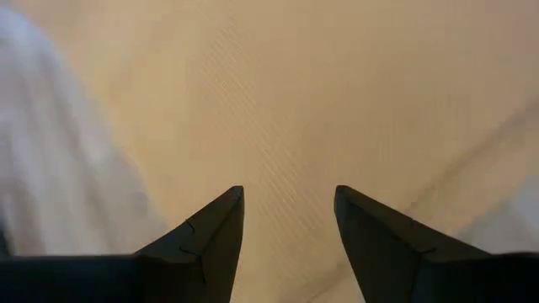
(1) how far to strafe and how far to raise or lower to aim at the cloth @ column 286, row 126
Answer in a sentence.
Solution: For a straight-on approach to the cloth @ column 286, row 126, shift the end effector 0.0cm left and 1.3cm up.
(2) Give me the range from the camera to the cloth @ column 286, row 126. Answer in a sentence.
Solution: The image puts the cloth @ column 286, row 126 at a depth of 16.2cm.
